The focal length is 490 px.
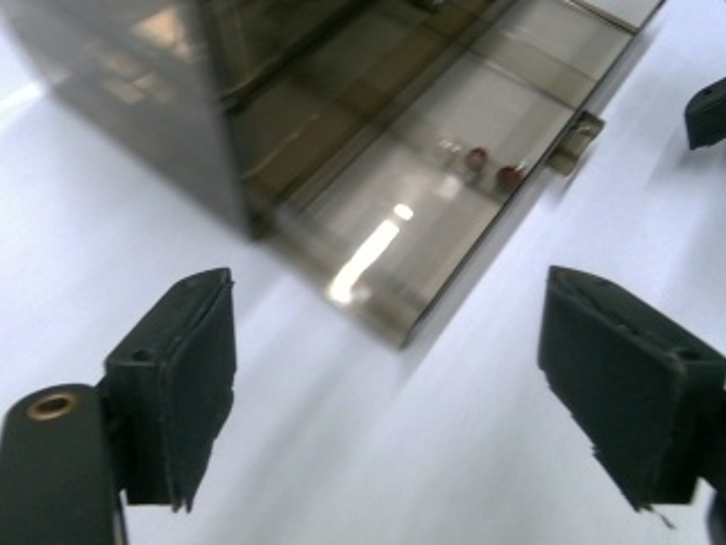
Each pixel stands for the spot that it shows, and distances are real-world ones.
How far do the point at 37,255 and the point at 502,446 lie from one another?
0.184 meters

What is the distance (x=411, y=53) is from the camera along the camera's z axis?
0.216 metres

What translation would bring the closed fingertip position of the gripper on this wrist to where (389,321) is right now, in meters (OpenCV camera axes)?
(0.006, 0.010, 0.063)

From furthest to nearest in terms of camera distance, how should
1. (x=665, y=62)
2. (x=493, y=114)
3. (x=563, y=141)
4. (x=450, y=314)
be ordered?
(x=665, y=62)
(x=493, y=114)
(x=563, y=141)
(x=450, y=314)

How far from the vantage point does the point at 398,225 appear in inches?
7.89

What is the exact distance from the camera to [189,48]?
0.118 metres

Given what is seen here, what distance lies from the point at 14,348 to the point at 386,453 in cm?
13.4

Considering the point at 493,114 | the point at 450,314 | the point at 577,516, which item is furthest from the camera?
the point at 493,114

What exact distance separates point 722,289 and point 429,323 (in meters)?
0.117

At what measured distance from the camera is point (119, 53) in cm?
14.4

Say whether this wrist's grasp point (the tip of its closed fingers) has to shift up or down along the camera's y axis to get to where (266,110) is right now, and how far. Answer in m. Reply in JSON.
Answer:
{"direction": "up", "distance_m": 0.057}

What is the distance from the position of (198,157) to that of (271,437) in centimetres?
9.6

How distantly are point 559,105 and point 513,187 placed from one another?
64mm

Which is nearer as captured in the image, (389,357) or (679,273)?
(389,357)

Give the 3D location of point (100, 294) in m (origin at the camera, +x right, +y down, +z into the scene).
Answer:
(-0.098, 0.008, 0.178)

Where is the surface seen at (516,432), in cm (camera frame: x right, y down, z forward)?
(5.1, 5.3, 16.7)

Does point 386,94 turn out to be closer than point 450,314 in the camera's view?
No

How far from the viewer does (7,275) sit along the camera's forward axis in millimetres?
178

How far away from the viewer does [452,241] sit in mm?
199

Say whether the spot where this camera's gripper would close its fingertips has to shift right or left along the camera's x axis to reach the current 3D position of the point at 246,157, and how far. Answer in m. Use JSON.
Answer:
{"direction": "left", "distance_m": 0.040}

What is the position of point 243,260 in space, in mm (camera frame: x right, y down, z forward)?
(-46, -5, 189)

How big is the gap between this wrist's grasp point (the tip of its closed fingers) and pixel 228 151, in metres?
0.070

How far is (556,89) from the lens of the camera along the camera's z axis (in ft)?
0.792

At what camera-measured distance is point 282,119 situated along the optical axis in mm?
158

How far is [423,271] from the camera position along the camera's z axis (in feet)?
0.627

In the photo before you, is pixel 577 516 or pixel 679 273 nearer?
pixel 577 516

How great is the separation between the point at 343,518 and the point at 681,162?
21.0 centimetres
